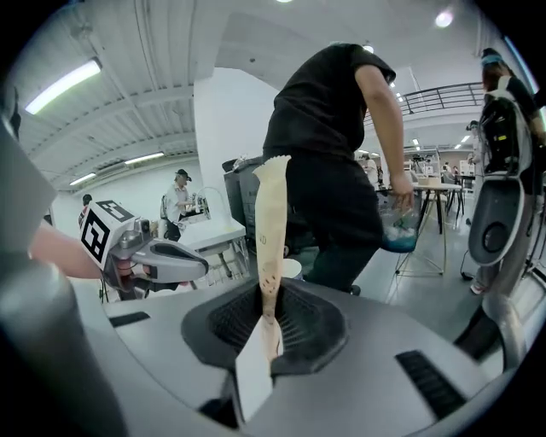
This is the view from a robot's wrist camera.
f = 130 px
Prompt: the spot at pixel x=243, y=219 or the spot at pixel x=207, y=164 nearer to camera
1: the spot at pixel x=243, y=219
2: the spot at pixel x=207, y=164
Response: 2

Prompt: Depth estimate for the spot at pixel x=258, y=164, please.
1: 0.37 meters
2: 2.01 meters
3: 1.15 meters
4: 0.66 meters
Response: 3

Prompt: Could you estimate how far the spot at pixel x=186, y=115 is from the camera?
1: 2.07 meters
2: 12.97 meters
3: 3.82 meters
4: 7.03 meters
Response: 1

